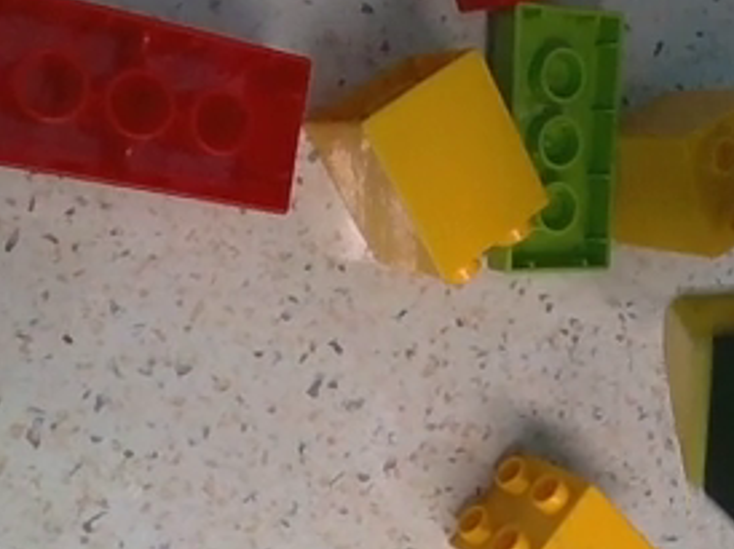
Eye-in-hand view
Pushing the green brick at column 553, row 54 in a straight line until it touches the yellow brick at column 429, row 162: which way does the green brick at column 553, row 54 travel in the camera's view, right or left?
left
Once the image is turned upside down by a half-turn rotation, is the yellow brick at column 429, row 162 on the right or left of the green brick at column 553, row 54?
right
